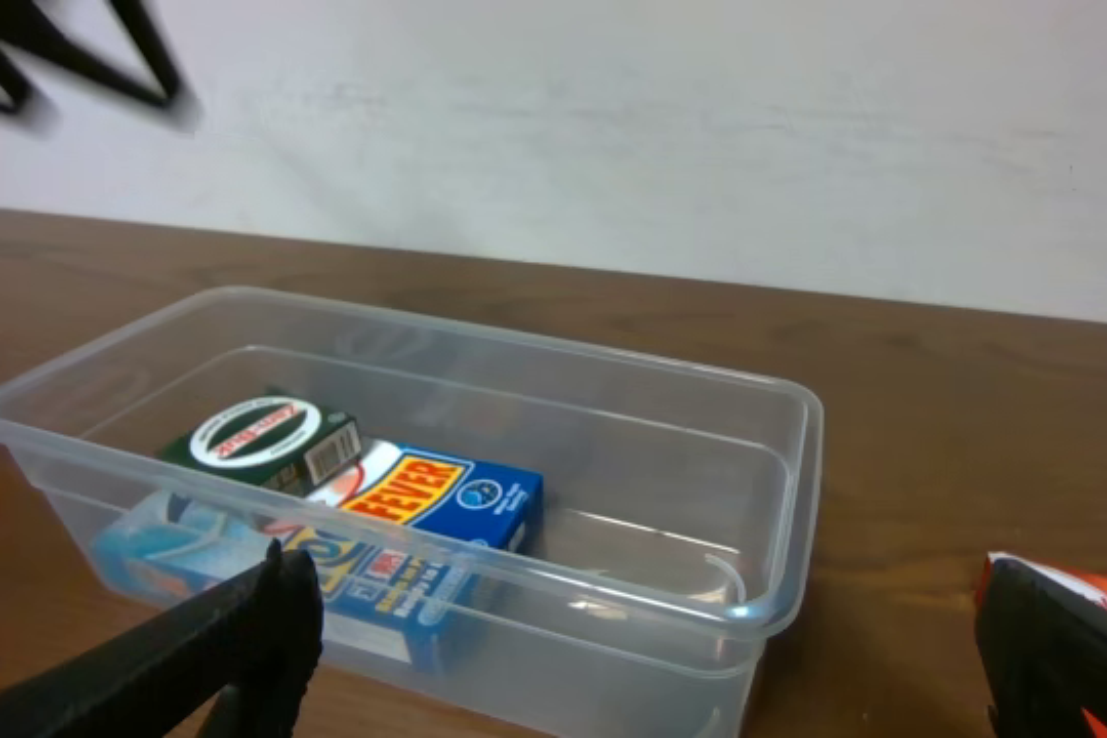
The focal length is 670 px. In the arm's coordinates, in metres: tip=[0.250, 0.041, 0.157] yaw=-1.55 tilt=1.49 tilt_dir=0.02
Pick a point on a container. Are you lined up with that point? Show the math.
Container: at (609, 644)
Spot straight below the gripper: below the image
Gap right in the image ≈ -0.014 m
Gap up in the image ≈ 0.069 m
Image right, in the arm's axes = (cos(yaw), sin(yaw)) = (cos(-1.55), sin(-1.55)) = (0.021, -1.000)
Image up, in the arm's axes = (-sin(yaw), cos(yaw)) = (1.000, 0.021)
Move = gap right × image right + gap up × image up = -0.014 × (0.021, -1.000) + 0.069 × (1.000, 0.021) = (0.069, 0.015) m
Goal = tip + move = (0.250, 0.041) + (0.069, 0.015) = (0.319, 0.056) m
Distance to move = √(0.069² + 0.015²) = 0.071 m
Lined up (within 0.02 m)? 0.071 ≥ 0.02, so no
